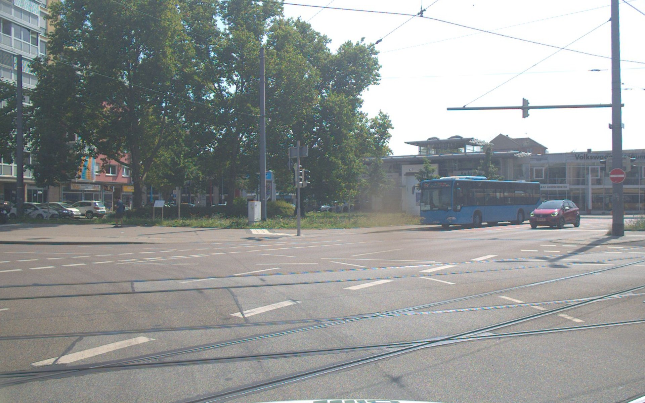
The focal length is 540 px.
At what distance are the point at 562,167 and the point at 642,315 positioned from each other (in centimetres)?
7114

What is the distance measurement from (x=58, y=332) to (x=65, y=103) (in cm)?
3705

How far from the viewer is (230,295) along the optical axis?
8780mm

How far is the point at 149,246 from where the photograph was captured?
1884 cm

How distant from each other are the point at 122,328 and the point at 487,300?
5.28 meters

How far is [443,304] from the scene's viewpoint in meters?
8.16

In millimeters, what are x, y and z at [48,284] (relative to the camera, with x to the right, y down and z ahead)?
(-5243, 1550, 10195)

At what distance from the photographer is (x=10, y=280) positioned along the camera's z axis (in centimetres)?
1080

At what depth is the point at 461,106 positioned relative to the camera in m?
28.1

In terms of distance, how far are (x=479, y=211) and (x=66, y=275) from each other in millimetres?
27099

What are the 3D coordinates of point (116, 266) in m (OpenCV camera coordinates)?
(-4.96, 1.52, 12.75)

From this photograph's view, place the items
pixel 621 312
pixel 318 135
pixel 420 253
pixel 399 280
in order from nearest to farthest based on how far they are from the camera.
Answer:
pixel 621 312
pixel 399 280
pixel 420 253
pixel 318 135

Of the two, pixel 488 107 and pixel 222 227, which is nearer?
pixel 488 107

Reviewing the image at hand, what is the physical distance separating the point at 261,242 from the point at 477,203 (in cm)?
1698

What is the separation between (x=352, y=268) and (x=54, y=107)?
1554 inches

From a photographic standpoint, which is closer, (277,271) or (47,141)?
(277,271)

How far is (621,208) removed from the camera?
6807 centimetres

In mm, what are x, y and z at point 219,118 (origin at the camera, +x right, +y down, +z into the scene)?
(-8765, -6169, 44003)

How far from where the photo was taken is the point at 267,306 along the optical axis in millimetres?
7910

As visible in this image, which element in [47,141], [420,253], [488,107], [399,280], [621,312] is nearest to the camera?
[621,312]

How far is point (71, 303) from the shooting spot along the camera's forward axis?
8.39 metres

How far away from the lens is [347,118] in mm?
48468

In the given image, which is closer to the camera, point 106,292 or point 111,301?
point 111,301
